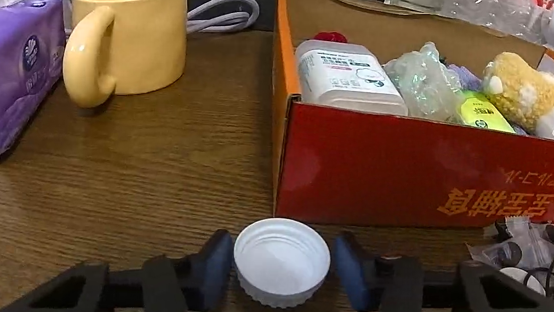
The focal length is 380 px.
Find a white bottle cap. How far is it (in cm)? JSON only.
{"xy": [282, 272], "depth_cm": 14.1}
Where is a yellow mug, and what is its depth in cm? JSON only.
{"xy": [130, 33], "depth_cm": 23.9}
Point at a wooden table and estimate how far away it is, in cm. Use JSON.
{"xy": [85, 193], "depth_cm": 18.4}
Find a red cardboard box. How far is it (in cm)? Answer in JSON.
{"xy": [385, 164], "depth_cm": 16.5}
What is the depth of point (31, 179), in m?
0.183
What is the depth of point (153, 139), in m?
0.229
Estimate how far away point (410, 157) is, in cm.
16.2
